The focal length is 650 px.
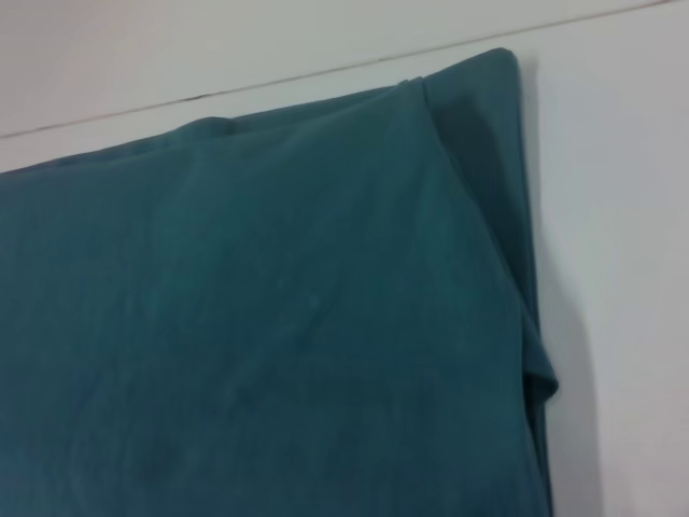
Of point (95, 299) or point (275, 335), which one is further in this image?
point (95, 299)

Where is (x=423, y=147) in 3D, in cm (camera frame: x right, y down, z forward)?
(3.4, -5.2, 30.1)

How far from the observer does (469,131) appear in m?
0.30

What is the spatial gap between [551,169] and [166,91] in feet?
0.80

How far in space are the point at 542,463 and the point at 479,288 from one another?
6.9cm

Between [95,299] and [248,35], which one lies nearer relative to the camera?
[95,299]

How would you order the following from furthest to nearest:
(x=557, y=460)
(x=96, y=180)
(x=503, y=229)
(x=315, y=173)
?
(x=96, y=180) → (x=315, y=173) → (x=503, y=229) → (x=557, y=460)

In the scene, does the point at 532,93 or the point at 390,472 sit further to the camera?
the point at 532,93

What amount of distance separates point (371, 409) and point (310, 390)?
27 mm

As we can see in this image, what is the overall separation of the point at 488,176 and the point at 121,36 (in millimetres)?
300

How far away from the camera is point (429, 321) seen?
258mm

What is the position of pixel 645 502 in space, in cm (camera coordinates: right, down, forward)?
(9.2, 7.6, 20.7)

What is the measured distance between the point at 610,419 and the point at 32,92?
1.390 feet

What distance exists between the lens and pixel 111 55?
17.60 inches

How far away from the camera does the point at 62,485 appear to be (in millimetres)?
281

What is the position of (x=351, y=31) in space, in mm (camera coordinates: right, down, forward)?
(0, -131, 374)

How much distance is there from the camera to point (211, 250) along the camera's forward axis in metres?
0.32

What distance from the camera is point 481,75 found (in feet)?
1.03

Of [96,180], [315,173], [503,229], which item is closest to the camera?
[503,229]

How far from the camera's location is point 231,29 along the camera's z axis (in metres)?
0.41

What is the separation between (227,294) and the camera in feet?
1.00

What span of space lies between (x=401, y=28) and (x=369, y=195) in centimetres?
11.6

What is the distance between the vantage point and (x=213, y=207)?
33.8 cm
